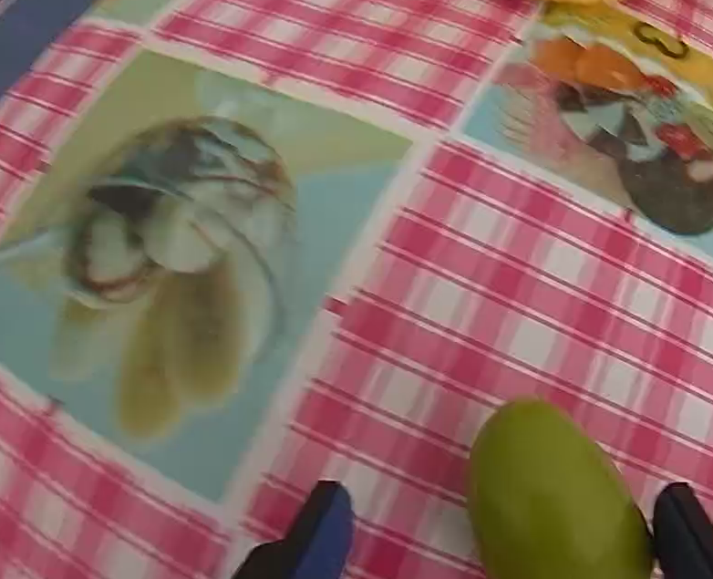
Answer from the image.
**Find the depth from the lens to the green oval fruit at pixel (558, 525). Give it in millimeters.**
It's roughly 95 mm from the lens.

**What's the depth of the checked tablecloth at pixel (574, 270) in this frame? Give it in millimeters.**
The depth is 151 mm.

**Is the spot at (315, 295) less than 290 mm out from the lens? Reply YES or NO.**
YES.

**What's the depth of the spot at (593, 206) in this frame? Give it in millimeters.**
Around 160 mm.

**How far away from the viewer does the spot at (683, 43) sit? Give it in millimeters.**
It's roughly 201 mm from the lens.

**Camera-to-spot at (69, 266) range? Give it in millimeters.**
The spot at (69, 266) sits about 155 mm away.

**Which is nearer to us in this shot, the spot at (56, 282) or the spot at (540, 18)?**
Closer: the spot at (56, 282)

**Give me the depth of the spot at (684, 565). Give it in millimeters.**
About 77 mm.

